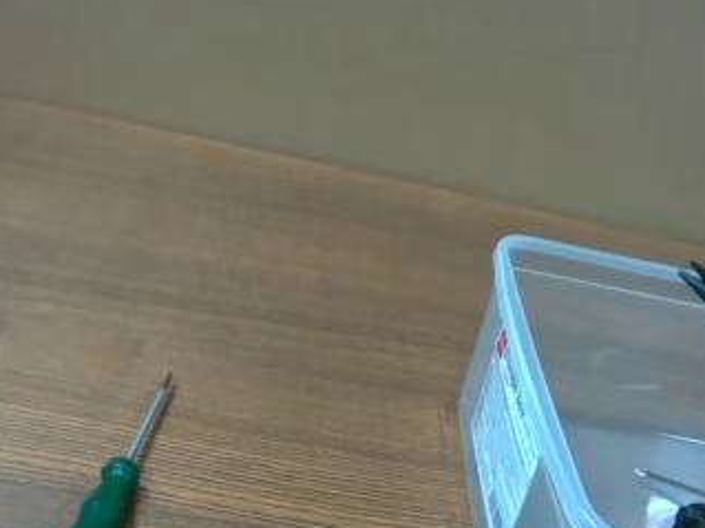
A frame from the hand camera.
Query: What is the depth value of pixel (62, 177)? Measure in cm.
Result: Around 49.9 centimetres
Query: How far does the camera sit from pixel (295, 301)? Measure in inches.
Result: Around 17.0 inches
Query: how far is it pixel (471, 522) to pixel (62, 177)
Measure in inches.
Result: Around 14.2 inches
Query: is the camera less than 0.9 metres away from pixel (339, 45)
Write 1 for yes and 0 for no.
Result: 1
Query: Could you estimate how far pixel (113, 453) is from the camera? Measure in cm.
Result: Around 30.5 centimetres
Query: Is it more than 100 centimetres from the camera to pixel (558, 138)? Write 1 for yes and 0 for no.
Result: 0
